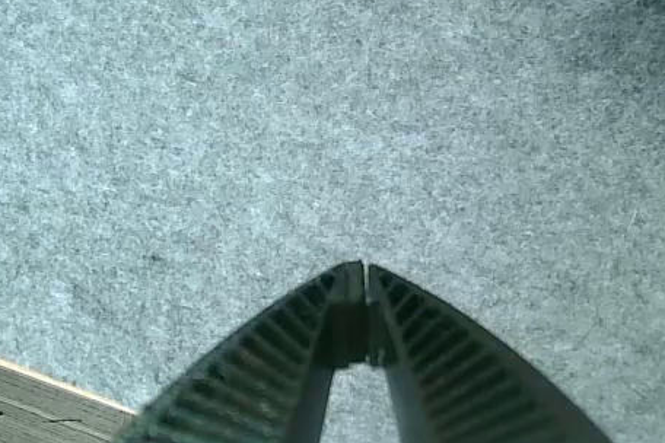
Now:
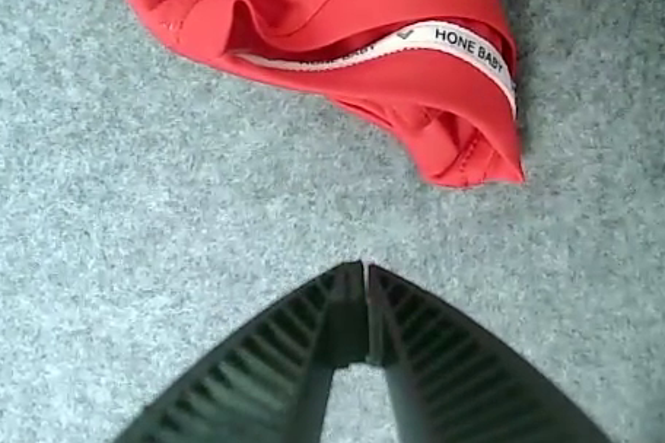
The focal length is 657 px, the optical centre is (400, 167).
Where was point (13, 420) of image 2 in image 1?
[201, 213]
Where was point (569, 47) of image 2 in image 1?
out of view
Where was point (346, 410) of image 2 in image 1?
[578, 316]
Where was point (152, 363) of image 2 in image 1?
[380, 202]
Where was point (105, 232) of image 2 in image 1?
[381, 48]
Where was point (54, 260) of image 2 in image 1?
[311, 60]
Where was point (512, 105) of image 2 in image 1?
out of view
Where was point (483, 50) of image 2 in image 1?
out of view
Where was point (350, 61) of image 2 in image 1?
out of view
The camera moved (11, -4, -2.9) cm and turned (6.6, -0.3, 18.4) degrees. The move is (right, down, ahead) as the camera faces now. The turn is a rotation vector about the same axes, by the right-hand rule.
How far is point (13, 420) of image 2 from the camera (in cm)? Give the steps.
Same point in image 1: (201, 213)
Lens distortion: small
Corrected for the turn = (201, 213) rotated by (-6.6, 0.3, -18.4) degrees = (238, 350)
Parallax in x = 238 − 13 = 225 px
Pixels from centre = 238 − 400 = -162 px
Depth = (focal length × move right − pixels from centre × move ahead) / parallax = (657 × 11 − (-162) × (-2.9)) / 225 = (7227 − 469.8) / 225 = 6757.2 / 225 = 30.0 cm
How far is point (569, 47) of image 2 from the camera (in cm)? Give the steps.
Same point in image 1: out of view, so can't triangulate
Depth by eye ≈ 23.5 cm
